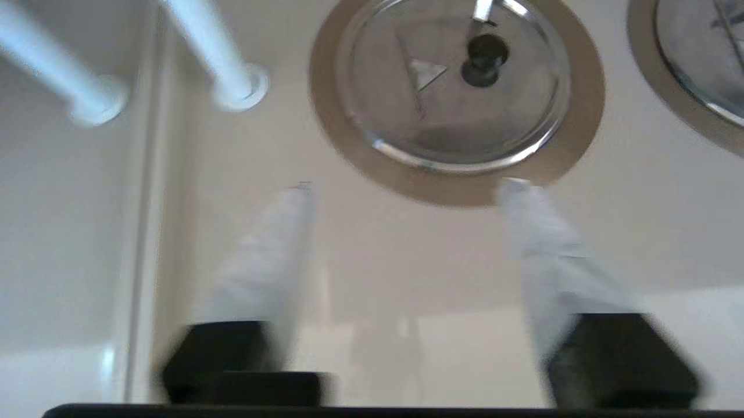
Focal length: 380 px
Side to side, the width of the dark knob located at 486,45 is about 3 cm.
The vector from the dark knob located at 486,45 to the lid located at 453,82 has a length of 5 cm.
